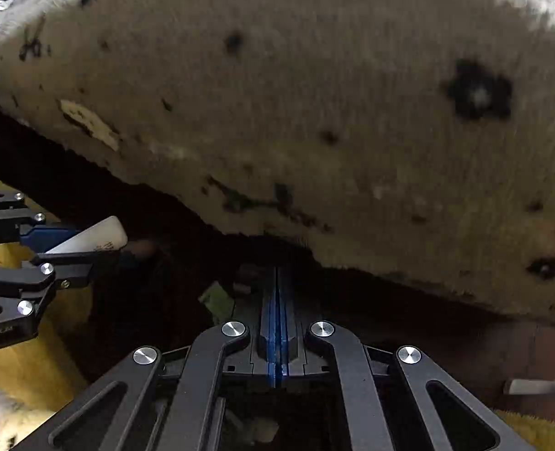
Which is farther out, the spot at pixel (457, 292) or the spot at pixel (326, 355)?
spot at pixel (457, 292)
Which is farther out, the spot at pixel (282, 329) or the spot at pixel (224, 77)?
spot at pixel (224, 77)
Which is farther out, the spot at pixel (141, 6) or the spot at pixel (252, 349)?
spot at pixel (141, 6)
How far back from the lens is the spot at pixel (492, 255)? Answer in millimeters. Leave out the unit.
125
